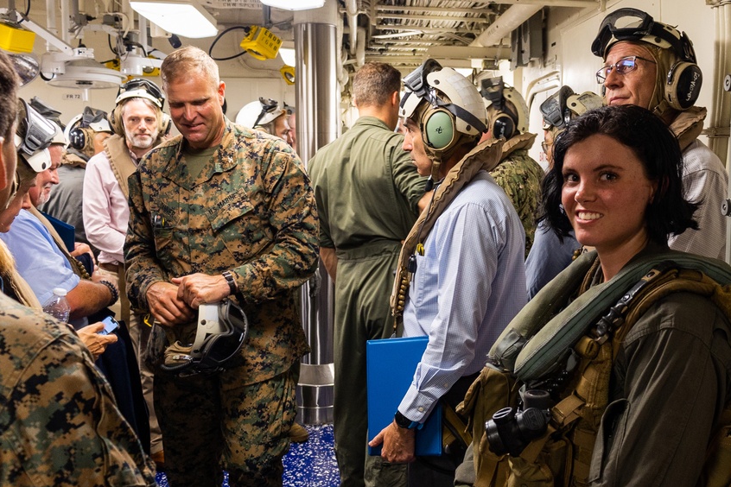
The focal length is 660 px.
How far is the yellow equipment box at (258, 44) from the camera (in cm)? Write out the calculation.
Edges: (246, 33), (278, 53)
True size ≈ 30.9 cm
Size in the image = √((278 - 246)² + (53 - 33)²) = 38 px
Distance = focal length × true size / size in the image = 660 × 30.9 / 38 = 536.7 cm
